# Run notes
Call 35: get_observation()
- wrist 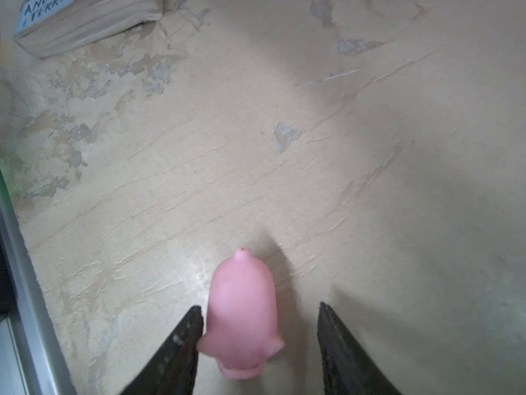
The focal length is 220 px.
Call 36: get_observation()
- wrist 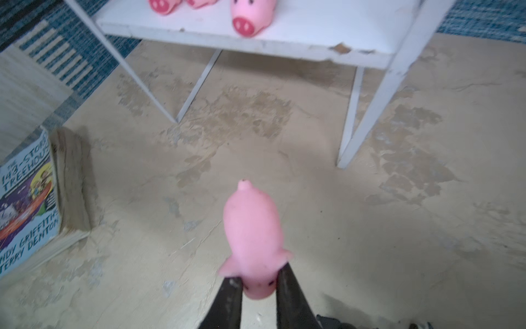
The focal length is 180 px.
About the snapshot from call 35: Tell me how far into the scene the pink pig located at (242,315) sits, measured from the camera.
Approx. 9.1 cm
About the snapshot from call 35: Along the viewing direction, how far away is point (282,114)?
Approx. 13.9 cm
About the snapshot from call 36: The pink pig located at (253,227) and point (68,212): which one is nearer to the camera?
The pink pig located at (253,227)
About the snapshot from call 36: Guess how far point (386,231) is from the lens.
Approx. 22.0 cm
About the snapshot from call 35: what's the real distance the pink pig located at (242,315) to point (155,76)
Approx. 16.8 cm
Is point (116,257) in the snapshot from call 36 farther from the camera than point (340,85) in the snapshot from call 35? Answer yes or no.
Yes
